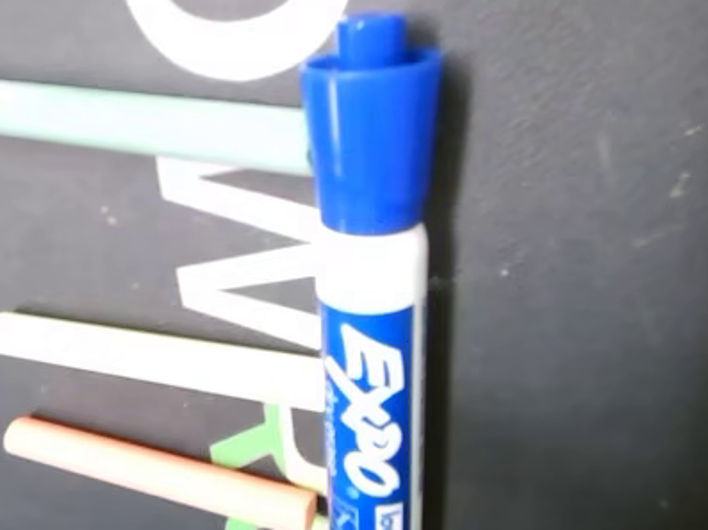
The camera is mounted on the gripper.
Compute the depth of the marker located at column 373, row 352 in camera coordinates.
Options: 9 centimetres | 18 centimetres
9 centimetres
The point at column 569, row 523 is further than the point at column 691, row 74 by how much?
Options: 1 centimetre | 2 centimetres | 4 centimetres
4 centimetres
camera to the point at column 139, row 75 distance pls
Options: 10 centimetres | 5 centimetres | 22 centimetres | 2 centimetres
10 centimetres
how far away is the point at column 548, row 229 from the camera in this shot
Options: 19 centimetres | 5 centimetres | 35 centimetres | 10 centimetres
10 centimetres
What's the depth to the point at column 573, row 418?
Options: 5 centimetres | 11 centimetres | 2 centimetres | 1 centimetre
11 centimetres
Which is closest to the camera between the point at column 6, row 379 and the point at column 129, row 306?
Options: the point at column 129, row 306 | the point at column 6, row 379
the point at column 129, row 306
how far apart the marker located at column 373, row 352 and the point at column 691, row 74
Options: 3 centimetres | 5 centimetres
5 centimetres
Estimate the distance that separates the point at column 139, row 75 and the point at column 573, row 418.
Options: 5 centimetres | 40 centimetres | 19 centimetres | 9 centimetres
9 centimetres
